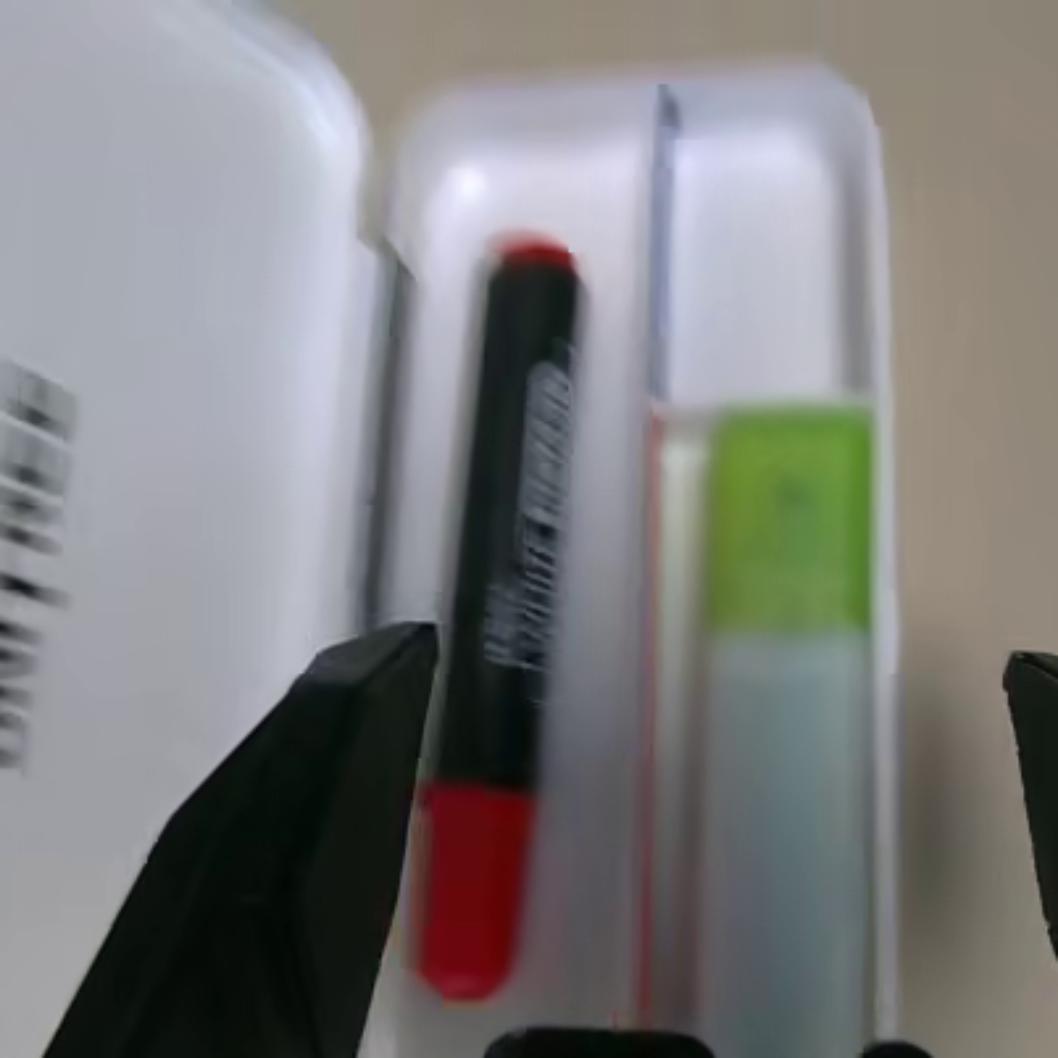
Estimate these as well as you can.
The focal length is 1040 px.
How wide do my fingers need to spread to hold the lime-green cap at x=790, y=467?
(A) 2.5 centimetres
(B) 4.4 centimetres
(A) 2.5 centimetres
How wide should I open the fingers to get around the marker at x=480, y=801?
1.6 centimetres
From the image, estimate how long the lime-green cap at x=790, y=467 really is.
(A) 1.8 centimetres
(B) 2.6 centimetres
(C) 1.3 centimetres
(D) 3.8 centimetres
(D) 3.8 centimetres
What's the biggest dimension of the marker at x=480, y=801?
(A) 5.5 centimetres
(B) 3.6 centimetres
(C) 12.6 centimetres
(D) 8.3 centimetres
(C) 12.6 centimetres
